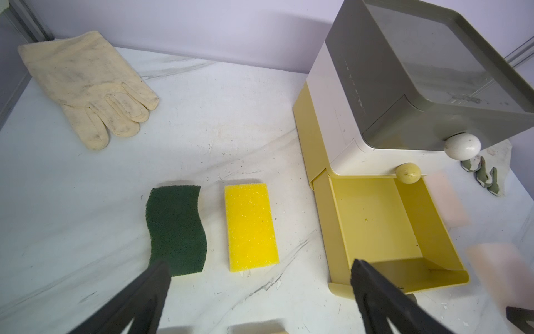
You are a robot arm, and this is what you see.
> Would the gripper have to move left or right to meet the green-topped sponge seen at (173, 219)?
Left.
> how far ahead along the gripper direction is the yellow sponge seen at (253, 251)
A rough figure will do.
Around 12 cm.
> Robot self-check: advance 5.7 cm in gripper direction; still short of the green-topped sponge seen at (173, 219)? Return a boolean.
True
> Is the yellow sponge seen at (253, 251) right of the gripper or left of it?
Left.
